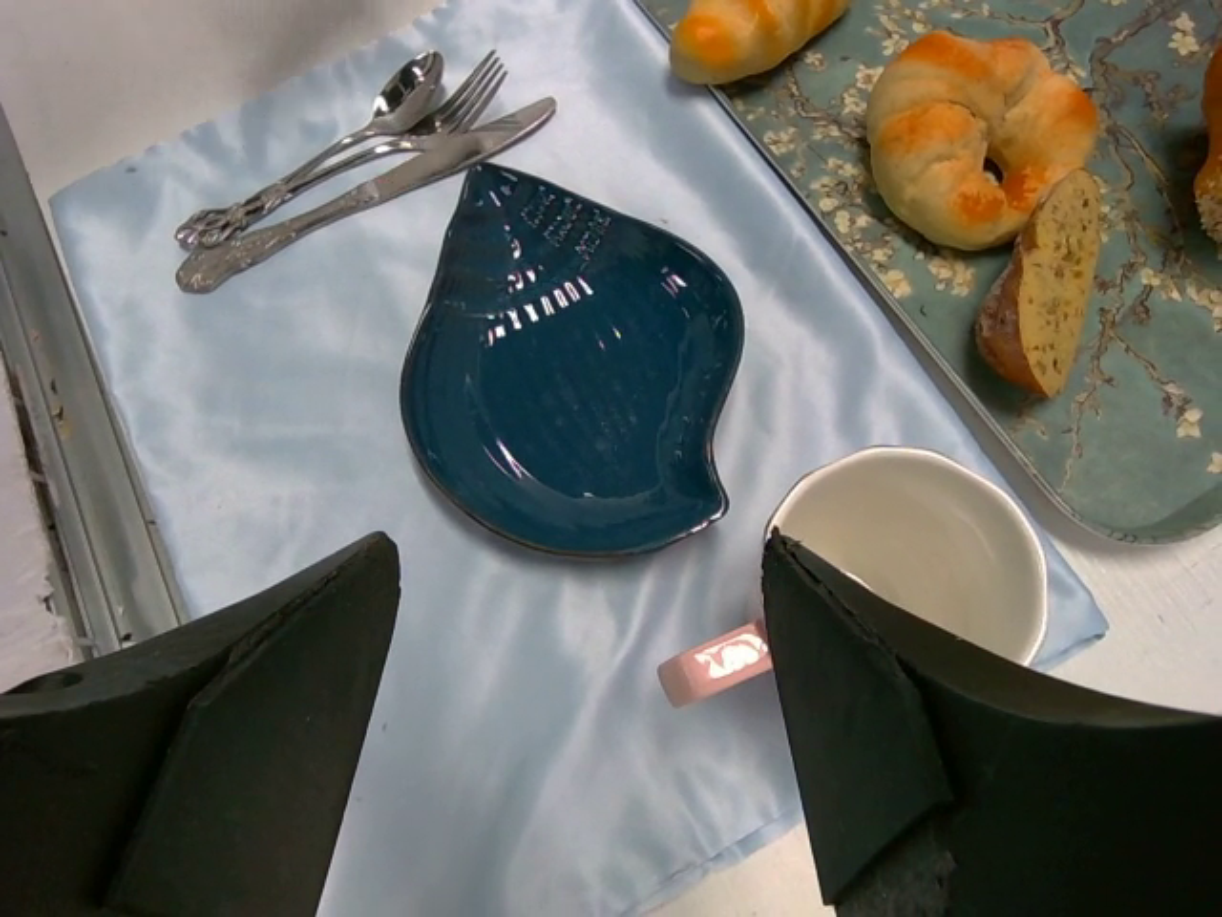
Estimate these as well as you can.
How far do you reckon the brown slice near <1033, 314> is from the tray near <1121, 449>? Answer in inches.
3.2 inches
how long the brown slice is? Answer in inches.
3.9 inches
